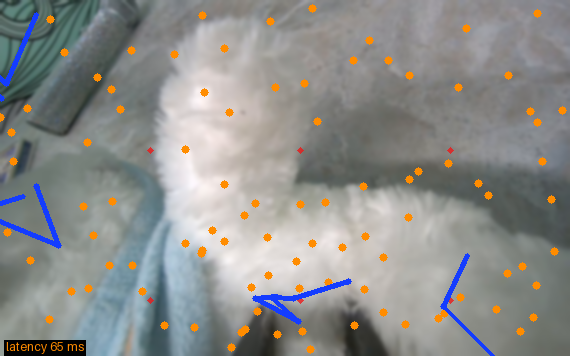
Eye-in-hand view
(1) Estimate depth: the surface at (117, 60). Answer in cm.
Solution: 42.3 cm
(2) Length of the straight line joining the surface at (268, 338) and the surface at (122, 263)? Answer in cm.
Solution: 6.5 cm
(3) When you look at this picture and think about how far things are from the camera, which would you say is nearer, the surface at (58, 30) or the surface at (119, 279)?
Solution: The surface at (119, 279)
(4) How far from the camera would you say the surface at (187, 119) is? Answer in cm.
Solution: 8.4 cm
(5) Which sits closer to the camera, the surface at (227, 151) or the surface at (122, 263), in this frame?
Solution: The surface at (227, 151)
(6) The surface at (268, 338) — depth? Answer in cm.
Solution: 8.0 cm
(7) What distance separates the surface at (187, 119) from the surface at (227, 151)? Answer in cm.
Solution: 1.6 cm
